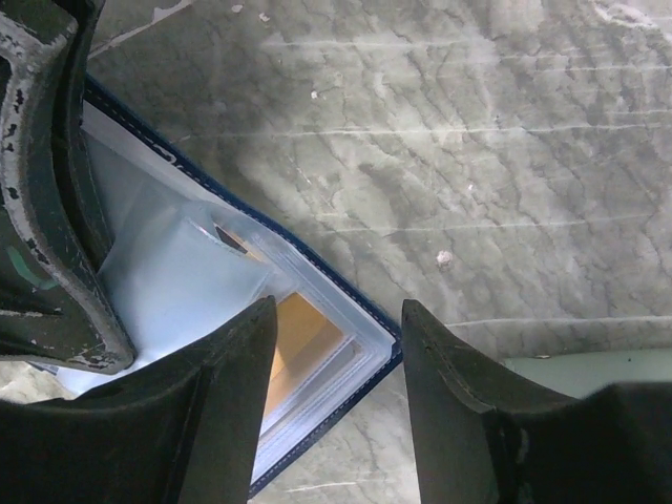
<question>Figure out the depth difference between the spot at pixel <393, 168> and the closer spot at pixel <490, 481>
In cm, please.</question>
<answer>10.5 centimetres</answer>
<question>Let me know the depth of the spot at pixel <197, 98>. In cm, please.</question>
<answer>15.7 centimetres</answer>
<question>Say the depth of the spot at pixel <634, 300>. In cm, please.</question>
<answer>17.4 centimetres</answer>
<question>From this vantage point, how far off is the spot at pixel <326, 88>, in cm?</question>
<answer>15.4 centimetres</answer>
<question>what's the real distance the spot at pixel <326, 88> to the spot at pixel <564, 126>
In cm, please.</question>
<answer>8.4 centimetres</answer>
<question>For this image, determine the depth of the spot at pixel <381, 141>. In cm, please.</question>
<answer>15.9 centimetres</answer>
